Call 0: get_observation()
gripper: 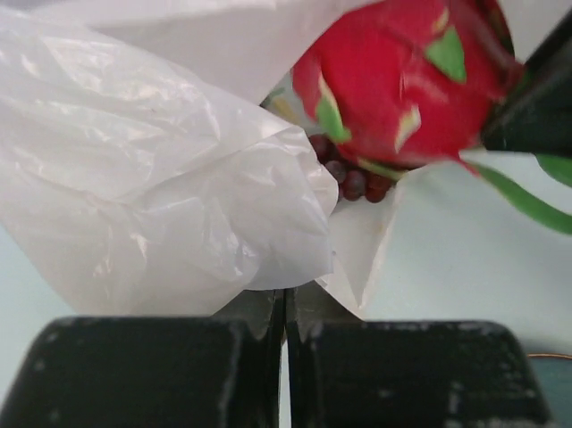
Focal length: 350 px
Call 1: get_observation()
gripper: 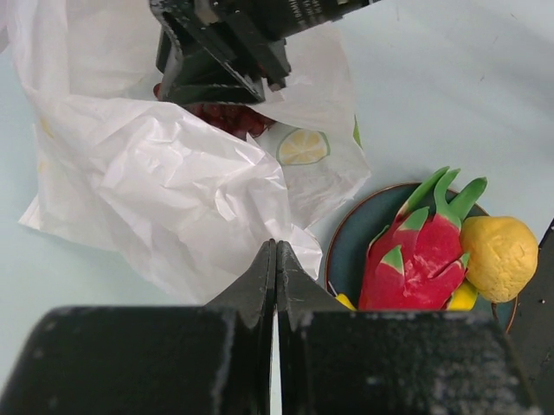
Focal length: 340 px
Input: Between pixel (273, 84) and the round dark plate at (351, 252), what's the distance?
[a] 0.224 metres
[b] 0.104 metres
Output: [a] 0.224 metres
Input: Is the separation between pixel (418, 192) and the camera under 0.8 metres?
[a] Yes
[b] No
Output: [a] Yes
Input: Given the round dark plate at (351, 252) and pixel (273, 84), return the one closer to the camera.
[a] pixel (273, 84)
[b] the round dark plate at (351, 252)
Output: [a] pixel (273, 84)
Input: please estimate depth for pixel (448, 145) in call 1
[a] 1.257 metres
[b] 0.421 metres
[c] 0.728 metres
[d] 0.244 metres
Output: [b] 0.421 metres
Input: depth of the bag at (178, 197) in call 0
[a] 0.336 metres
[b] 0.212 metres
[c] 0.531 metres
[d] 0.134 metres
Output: [d] 0.134 metres
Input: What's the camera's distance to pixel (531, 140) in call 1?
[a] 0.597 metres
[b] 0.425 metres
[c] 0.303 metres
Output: [b] 0.425 metres
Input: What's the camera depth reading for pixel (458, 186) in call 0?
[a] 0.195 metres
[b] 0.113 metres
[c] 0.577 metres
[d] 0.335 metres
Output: [d] 0.335 metres
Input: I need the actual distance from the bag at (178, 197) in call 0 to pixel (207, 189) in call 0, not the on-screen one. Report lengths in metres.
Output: 0.012 metres
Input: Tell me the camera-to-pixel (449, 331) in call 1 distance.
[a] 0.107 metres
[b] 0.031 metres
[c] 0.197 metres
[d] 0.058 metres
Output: [b] 0.031 metres
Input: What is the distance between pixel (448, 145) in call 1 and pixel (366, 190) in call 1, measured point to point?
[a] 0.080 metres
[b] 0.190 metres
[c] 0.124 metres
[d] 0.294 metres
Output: [c] 0.124 metres
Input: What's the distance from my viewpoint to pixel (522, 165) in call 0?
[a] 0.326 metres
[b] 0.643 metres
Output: [a] 0.326 metres
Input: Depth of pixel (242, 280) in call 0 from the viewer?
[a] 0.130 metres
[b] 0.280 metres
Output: [a] 0.130 metres
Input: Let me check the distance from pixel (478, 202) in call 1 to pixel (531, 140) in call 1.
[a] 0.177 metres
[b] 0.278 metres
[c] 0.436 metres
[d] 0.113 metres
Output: [d] 0.113 metres
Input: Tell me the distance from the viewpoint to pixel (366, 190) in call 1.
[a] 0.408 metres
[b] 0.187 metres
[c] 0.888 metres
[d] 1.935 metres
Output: [a] 0.408 metres
